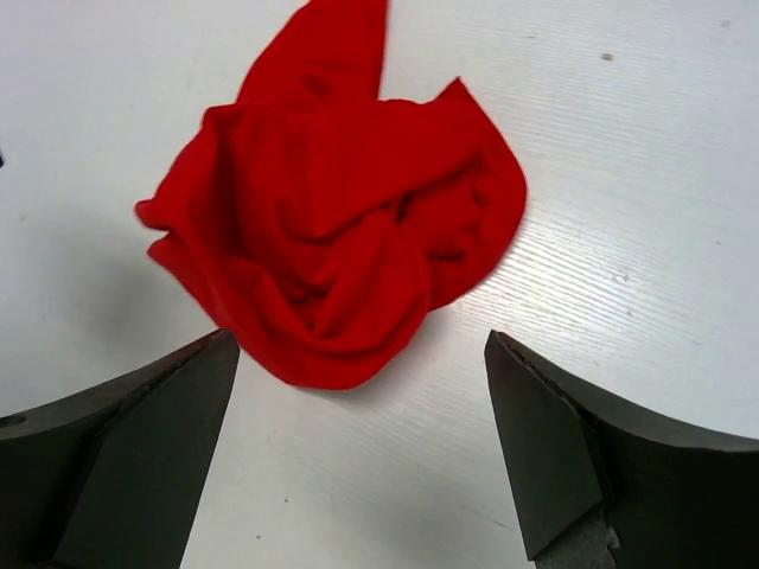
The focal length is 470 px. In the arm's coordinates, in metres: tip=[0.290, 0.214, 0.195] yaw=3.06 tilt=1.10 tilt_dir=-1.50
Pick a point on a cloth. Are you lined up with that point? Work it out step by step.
Cloth: at (327, 213)
Spot straight below the gripper: (443, 364)
Error right in the picture ≈ -0.055 m
Error up in the picture ≈ 0.086 m
Picture right, in the arm's axes = (cos(yaw), sin(yaw)) = (cos(3.06), sin(3.06)) = (-0.997, 0.082)
Picture up, in the arm's axes = (-sin(yaw), cos(yaw)) = (-0.082, -0.997)
Move = error right · picture right + error up · picture up = -0.055 · (-0.997, 0.082) + 0.086 · (-0.082, -0.997) = (0.048, -0.090) m
Target = tip + move = (0.290, 0.214) + (0.048, -0.090) = (0.338, 0.124) m
Length of the move = √(0.048² + (-0.090)²) = 0.102 m
Lined up (within 0.02 m)? 0.102 ≥ 0.02, so no
